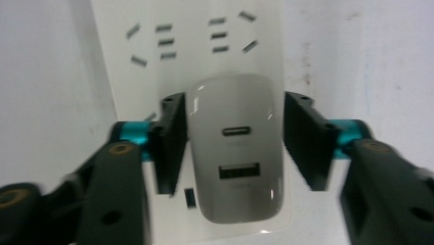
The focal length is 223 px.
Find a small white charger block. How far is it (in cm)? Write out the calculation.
Pixel: (235, 148)
Opposite edges: (230, 74), (242, 221)
Size in pixels = √((242 - 230)² + (221 - 74)²) = 147 px
True size ≈ 6.0 cm
Depth = focal length × true size / size in pixels = 223 × 6.0 / 147 = 9.1 cm
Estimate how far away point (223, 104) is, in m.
0.084
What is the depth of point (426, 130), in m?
0.152
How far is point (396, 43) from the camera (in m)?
0.138
